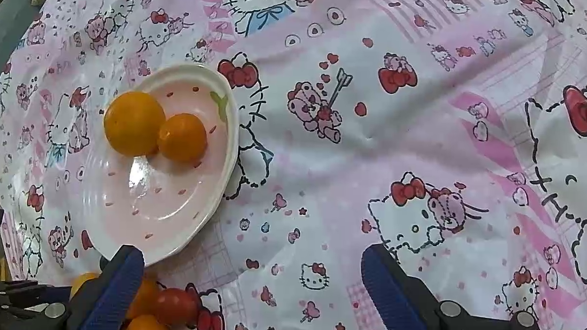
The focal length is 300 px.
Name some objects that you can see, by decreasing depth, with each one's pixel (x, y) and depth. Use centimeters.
- pink plate: [155, 204], 26.7 cm
- orange fruit: [132, 122], 25.7 cm
- orange fruit: [182, 137], 23.9 cm
- orange fruit: [147, 293], 21.7 cm
- red tomato: [172, 307], 19.9 cm

